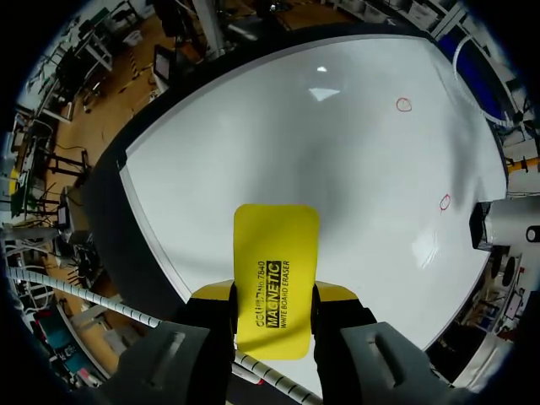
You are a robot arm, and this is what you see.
From where the camera is, is the yellow eraser at <277, 283> the more distant one compared to the spot at <131, 195>?
no

From where the camera is, is the spot at <265, 92> the more distant one compared to the spot at <279, 210>?
yes

From where the camera is, is the spot at <130, 254> the more distant one compared to the spot at <262, 213>?
yes

How far from the camera would you say the spot at <384, 242> is? (Unit: millimeters) No need to be exact.
172

Depth to the spot at <344, 247>, please. (Unit: millimeters) No need to be exact.
172

